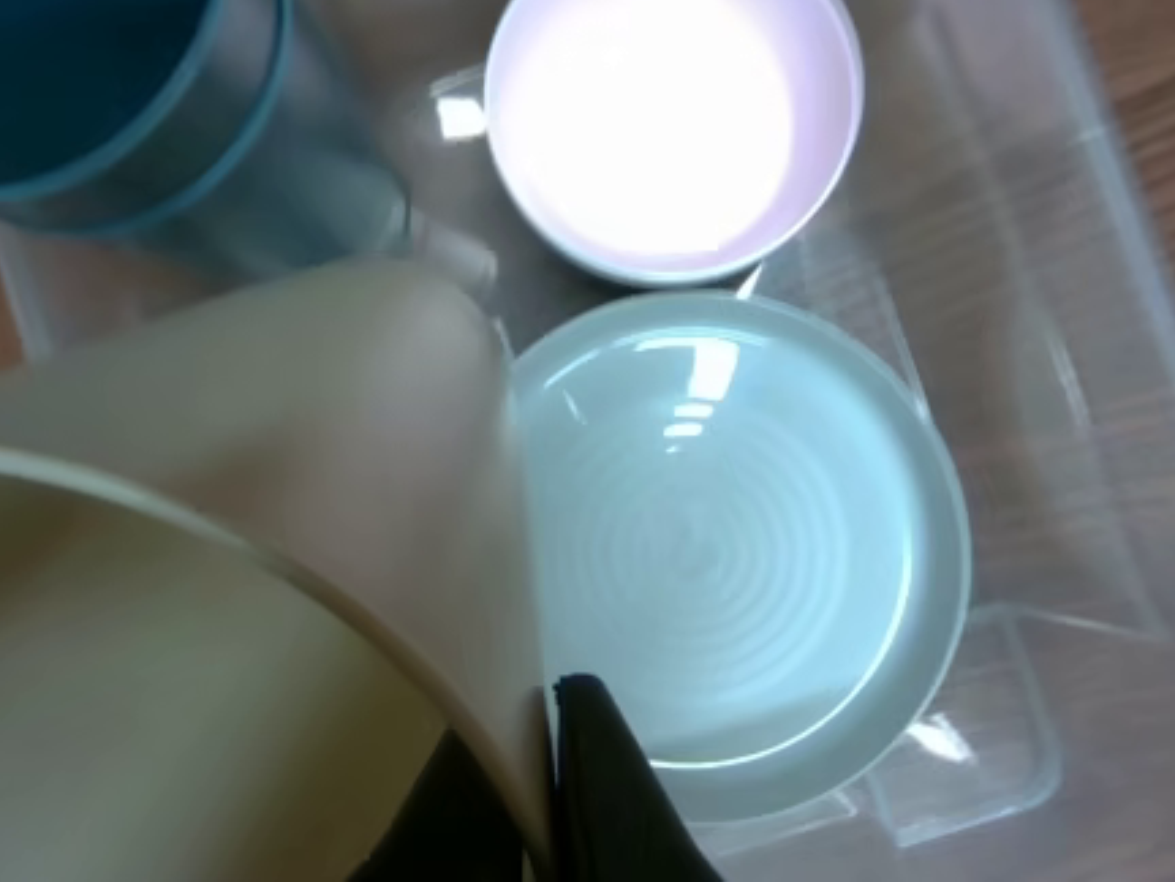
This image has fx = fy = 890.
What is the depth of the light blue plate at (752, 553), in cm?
32.9
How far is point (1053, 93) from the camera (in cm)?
34.7
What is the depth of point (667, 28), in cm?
29.0
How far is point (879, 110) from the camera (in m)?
0.351
